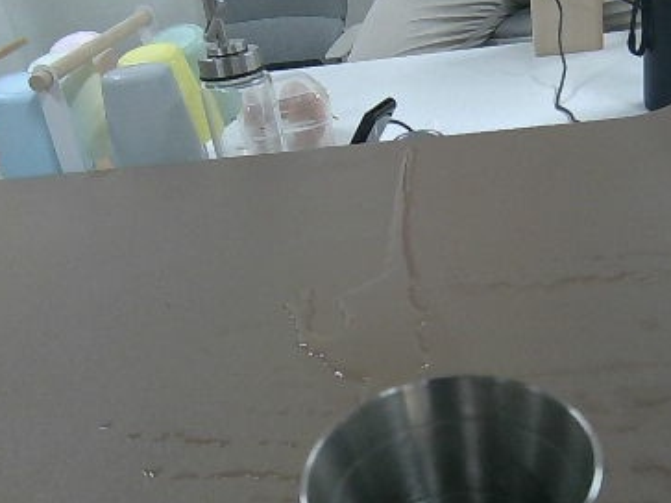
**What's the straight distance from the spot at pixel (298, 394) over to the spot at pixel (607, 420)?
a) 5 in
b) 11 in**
a

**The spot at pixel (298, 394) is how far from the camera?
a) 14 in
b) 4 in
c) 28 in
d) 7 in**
a

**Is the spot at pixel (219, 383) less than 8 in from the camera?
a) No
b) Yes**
a

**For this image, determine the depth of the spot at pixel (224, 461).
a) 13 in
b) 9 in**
a

